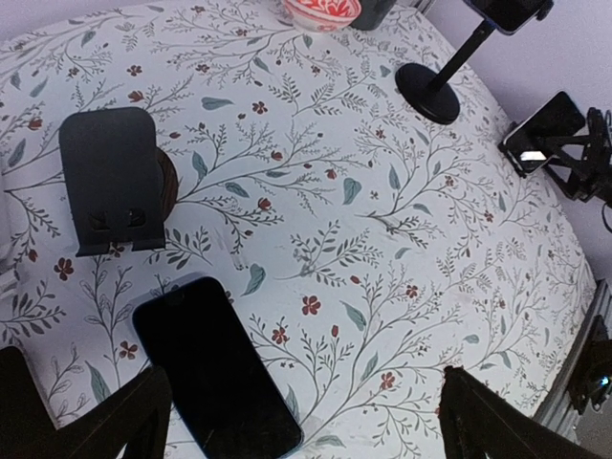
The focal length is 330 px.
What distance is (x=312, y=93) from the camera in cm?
35.2

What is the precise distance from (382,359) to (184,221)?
0.664 feet

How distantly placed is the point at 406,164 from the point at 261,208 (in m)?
0.185

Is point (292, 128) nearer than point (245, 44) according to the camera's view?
Yes

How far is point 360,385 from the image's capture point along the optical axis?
0.244m

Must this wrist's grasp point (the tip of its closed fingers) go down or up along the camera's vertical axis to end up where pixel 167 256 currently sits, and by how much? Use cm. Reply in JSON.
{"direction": "up", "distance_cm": 2.8}

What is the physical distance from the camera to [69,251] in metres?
0.206

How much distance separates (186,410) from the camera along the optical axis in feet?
0.619

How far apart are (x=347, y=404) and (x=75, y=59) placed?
17.13 inches

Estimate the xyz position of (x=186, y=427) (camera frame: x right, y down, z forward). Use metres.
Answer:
(-0.082, 0.143, 0.189)

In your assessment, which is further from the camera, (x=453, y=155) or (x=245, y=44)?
(x=453, y=155)

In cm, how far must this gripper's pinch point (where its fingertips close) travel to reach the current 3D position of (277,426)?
14.5

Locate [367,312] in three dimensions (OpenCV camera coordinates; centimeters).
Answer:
(5.6, 7.5, 27.2)

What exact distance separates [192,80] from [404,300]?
0.305 metres

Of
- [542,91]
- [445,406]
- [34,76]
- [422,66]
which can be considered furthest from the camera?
[542,91]

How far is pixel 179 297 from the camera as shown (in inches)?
8.47

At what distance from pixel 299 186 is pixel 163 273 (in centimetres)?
14.2

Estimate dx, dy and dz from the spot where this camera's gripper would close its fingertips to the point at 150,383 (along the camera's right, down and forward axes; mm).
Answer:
(-45, -5, -12)

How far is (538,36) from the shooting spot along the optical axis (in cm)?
43.5

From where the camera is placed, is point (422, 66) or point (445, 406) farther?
point (422, 66)

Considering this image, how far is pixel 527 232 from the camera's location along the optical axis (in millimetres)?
405

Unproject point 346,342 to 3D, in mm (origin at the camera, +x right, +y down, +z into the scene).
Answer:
(36, 97, 255)

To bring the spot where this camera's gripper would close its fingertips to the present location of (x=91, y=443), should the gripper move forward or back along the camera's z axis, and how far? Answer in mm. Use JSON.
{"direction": "back", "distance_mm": 43}

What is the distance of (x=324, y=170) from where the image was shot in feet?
1.030

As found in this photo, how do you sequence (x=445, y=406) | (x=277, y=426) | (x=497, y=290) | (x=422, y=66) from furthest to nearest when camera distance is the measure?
(x=422, y=66) → (x=497, y=290) → (x=277, y=426) → (x=445, y=406)

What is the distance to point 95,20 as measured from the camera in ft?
0.963

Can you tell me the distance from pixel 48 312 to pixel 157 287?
0.090m
